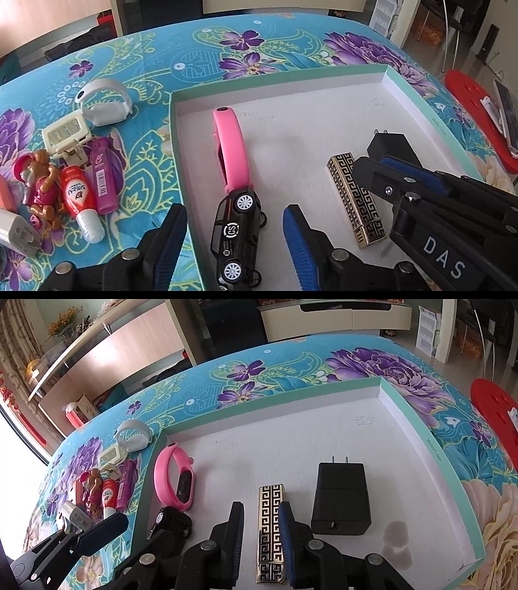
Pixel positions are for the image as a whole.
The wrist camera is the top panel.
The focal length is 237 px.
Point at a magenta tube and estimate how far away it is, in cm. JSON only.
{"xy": [103, 179], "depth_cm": 18.0}
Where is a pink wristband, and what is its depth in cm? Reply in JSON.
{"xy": [230, 154], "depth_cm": 15.1}
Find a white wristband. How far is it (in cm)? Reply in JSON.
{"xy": [105, 104], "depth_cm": 23.2}
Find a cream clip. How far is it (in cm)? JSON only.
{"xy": [66, 133], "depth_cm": 19.4}
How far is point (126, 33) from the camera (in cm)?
94.8
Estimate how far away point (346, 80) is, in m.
0.266
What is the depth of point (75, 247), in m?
0.149
